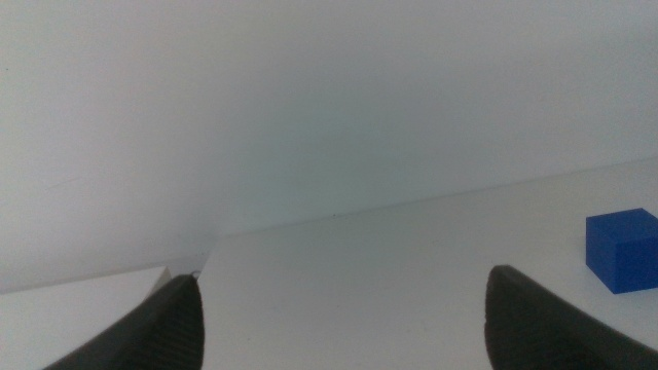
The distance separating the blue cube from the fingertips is 362 mm.
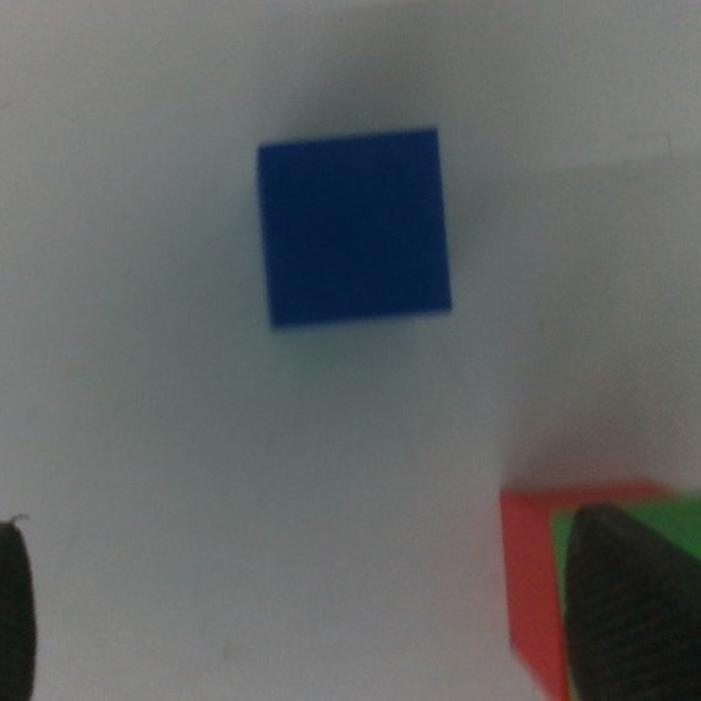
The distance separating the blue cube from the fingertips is 135 mm.
